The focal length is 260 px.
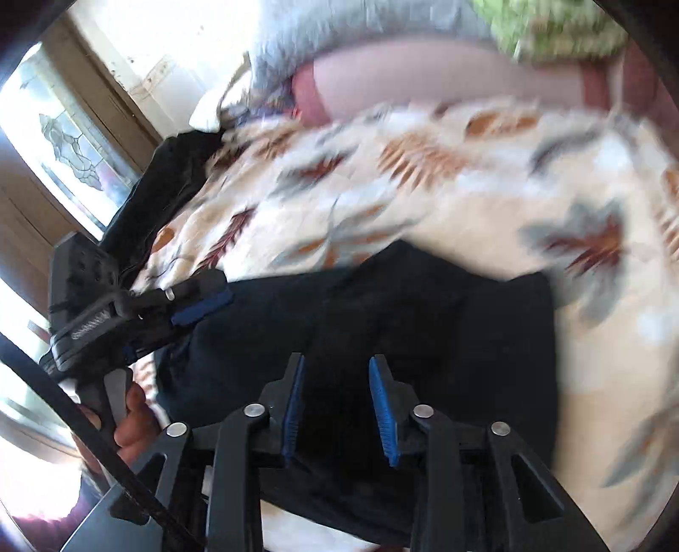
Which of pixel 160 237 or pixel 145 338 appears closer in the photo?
pixel 145 338

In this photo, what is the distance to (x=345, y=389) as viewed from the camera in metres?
0.169

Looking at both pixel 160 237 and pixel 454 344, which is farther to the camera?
pixel 160 237

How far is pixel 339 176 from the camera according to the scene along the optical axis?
0.334 m

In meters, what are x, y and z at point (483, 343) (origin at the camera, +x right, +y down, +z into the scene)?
(0.096, 0.033, 0.148)

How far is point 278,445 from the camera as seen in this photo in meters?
0.066

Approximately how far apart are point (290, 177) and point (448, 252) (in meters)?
0.301

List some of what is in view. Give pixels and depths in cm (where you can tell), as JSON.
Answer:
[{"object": "dark garment", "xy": [170, 183], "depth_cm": 52.9}, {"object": "window", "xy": [72, 145]}, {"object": "pants", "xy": [446, 331], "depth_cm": 16.2}]

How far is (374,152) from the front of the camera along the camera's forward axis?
1.102ft

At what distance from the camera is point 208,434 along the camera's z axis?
0.226 ft

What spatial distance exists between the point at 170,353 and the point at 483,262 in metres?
0.323

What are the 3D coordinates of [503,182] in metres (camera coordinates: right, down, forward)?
(0.177, -0.116, 0.215)

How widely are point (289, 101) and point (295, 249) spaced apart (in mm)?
509

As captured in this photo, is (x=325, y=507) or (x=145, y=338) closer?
(x=325, y=507)

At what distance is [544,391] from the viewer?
11.4 cm

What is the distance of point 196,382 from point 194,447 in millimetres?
180

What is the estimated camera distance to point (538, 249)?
6.57 inches

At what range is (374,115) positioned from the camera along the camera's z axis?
0.426 meters
